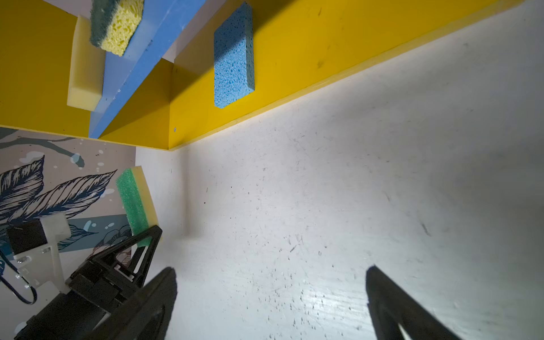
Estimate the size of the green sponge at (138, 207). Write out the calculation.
Real size ≈ 9.0 cm
Edges: (126, 169), (146, 229)
Size in pixels = √((146 − 126)² + (229 − 169)²) = 63 px
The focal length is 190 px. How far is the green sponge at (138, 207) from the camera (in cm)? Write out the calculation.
Depth = focal length × real size ÷ size in pixels = 190 × 9.0 ÷ 63 = 27.1 cm
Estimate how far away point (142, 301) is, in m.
0.072
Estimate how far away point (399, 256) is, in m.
0.149
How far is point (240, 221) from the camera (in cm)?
27.1
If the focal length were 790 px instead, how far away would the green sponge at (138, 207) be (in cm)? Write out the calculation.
Depth = focal length × real size ÷ size in pixels = 790 × 9.0 ÷ 63 = 112.9 cm
